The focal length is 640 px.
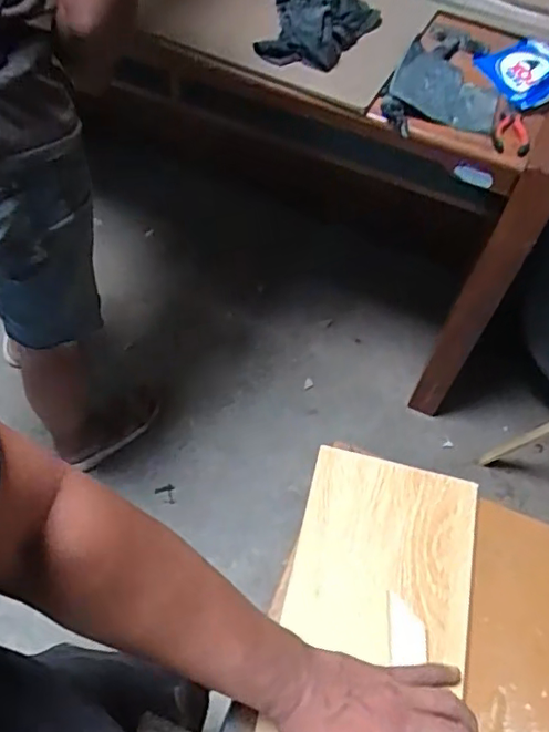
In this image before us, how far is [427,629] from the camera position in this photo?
54.5 cm

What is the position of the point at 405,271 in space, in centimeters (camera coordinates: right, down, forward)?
(38.3, -27.5, 191.1)

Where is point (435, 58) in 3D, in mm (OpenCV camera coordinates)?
(266, -510, 1095)

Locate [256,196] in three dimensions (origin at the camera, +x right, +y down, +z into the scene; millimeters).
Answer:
(-49, -439, 1687)

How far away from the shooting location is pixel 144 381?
1.488m

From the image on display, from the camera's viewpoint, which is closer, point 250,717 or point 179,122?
point 250,717

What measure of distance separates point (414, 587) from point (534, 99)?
84.7 cm

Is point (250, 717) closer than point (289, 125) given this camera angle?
Yes

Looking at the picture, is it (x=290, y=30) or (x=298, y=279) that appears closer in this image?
(x=290, y=30)

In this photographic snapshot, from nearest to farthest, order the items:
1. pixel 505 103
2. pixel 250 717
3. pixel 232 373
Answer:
1. pixel 250 717
2. pixel 505 103
3. pixel 232 373

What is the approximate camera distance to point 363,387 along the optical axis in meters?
1.645

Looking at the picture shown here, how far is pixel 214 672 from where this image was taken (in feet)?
1.336

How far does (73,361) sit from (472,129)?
926mm

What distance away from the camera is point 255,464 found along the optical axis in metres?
1.535

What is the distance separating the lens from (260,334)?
172.4cm

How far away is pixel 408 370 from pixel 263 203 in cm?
57.9

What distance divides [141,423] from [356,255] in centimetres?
88.4

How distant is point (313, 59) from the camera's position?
1077mm

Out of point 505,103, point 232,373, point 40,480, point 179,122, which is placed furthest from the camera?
point 232,373

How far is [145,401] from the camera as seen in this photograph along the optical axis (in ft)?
4.885

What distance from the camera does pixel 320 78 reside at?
1090mm

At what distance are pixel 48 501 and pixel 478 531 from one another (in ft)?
1.402

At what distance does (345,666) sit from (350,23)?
1.027 metres
